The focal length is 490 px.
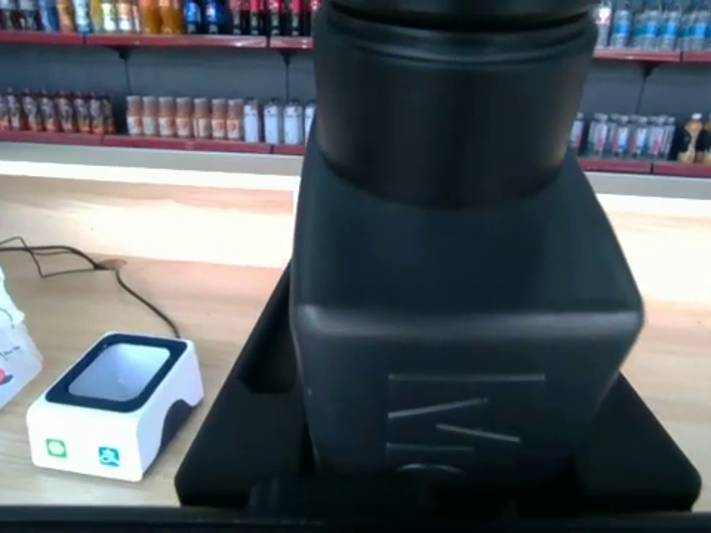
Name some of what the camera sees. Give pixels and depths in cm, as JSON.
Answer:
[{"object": "scanner", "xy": [114, 407], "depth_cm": 36.3}]

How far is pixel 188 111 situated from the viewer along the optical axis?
1.986 meters

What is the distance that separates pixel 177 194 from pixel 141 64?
1789mm

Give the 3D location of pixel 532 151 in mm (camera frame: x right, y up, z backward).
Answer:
(22, 14, -59)

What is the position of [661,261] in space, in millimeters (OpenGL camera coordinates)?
(370, 6, -561)

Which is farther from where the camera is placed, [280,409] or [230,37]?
[230,37]

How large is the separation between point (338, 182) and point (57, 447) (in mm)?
400

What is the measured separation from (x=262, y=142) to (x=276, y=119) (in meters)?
0.111

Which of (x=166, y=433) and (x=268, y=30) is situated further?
(x=268, y=30)

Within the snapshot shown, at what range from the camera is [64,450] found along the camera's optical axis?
0.367m

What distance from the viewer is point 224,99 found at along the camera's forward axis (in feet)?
6.465

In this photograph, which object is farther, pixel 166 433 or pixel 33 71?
pixel 33 71

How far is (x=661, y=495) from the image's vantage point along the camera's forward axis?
0.065 m

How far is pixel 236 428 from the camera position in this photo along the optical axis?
0.247 ft

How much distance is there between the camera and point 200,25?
1885 mm

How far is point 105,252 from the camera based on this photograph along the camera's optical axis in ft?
2.370

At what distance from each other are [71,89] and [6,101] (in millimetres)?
306

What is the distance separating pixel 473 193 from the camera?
61 mm
